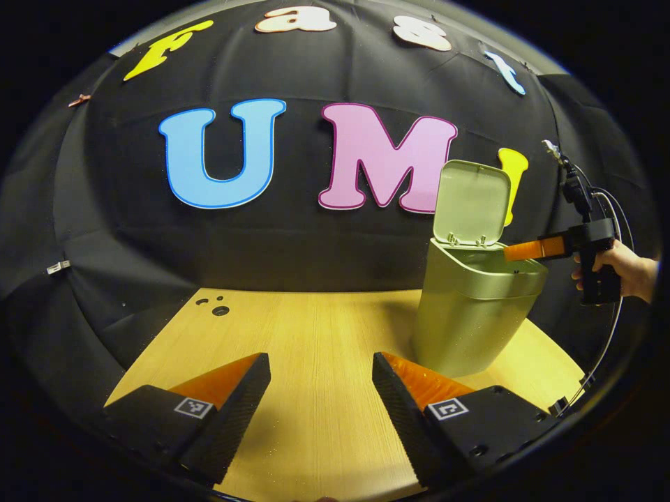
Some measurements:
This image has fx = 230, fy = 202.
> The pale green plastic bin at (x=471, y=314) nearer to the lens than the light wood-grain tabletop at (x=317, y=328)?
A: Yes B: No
A
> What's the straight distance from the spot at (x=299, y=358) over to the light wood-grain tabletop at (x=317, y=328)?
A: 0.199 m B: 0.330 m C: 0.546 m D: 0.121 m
D
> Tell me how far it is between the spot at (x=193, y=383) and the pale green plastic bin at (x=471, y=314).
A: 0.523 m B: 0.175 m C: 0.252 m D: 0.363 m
D
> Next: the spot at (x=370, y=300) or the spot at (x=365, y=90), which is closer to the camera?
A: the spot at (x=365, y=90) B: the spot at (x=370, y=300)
A
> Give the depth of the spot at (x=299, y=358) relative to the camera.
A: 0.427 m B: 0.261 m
A
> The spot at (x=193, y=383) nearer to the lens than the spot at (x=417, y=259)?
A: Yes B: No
A
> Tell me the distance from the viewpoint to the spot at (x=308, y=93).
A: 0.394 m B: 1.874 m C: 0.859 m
A
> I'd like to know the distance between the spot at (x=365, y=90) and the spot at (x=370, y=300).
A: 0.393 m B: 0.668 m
B
